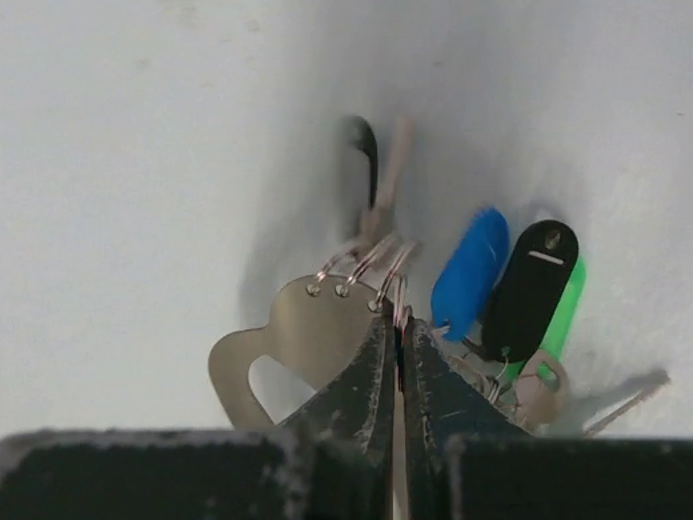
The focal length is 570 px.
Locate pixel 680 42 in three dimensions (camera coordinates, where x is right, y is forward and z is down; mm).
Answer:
(103, 166, -67)

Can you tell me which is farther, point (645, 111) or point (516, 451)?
point (645, 111)

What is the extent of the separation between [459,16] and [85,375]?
0.20 metres

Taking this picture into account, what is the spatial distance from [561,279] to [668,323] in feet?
0.13

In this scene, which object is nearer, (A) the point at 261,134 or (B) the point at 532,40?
(B) the point at 532,40

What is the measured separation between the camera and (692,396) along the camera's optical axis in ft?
0.60

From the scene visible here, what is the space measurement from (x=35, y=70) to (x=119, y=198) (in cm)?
5.8

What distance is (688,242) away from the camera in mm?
175

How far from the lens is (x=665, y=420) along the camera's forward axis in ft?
0.61

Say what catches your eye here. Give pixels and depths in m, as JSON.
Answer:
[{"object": "keys", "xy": [527, 294], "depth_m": 0.180}]

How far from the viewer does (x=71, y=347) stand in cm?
25.0

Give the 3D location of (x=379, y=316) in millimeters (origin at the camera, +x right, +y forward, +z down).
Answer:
(8, 142, 14)

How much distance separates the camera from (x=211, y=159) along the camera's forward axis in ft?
0.71

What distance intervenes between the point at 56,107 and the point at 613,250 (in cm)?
21.3

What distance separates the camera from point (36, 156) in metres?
0.24

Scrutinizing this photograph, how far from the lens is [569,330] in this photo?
0.19 m

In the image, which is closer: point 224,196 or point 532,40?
point 532,40

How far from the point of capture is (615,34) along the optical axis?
17.1 cm
